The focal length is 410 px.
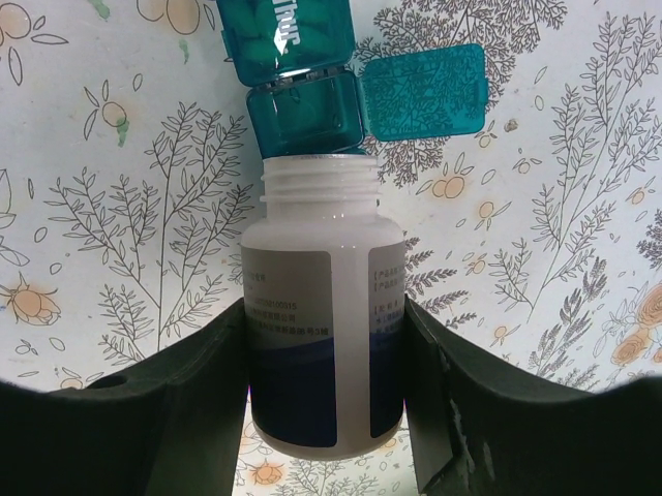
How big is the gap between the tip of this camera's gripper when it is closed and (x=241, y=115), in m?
0.08

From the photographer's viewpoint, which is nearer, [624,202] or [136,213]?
[136,213]

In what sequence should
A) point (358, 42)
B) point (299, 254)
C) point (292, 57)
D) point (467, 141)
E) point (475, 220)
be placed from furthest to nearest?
point (475, 220)
point (467, 141)
point (358, 42)
point (292, 57)
point (299, 254)

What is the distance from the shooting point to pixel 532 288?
23.8cm

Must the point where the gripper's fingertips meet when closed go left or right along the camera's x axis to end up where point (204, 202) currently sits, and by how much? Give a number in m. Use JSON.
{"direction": "left", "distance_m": 0.051}

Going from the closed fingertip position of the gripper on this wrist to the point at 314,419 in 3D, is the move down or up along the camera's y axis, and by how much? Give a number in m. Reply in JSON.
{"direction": "down", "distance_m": 0.027}

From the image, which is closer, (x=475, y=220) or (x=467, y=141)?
(x=467, y=141)

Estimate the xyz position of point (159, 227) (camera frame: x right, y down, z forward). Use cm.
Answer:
(-7.1, -1.0, 16.8)

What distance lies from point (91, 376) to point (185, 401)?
15.1 cm

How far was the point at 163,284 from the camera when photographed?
180 mm

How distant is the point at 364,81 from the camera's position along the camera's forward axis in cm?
13.8

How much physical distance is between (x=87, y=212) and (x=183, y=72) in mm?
66

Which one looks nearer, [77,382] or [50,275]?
[50,275]

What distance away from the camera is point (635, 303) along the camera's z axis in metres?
0.27

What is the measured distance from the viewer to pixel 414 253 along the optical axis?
8.07 inches

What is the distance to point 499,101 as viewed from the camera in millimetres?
177

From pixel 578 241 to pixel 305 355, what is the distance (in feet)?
0.63

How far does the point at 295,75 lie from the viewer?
0.13 m

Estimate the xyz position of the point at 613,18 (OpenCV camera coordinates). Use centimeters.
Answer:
(12.1, -10.0, 17.2)

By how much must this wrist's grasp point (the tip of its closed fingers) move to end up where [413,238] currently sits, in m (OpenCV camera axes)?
(0.042, -0.026, 0.051)

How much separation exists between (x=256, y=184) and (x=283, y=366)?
84 mm

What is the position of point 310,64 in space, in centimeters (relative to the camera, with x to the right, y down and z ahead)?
(-0.7, -6.1, 13.2)

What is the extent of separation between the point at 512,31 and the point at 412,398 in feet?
0.49

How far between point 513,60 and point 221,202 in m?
0.14

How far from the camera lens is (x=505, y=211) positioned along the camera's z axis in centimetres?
20.6

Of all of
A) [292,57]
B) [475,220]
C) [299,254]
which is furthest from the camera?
[475,220]

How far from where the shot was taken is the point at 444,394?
8.6 cm
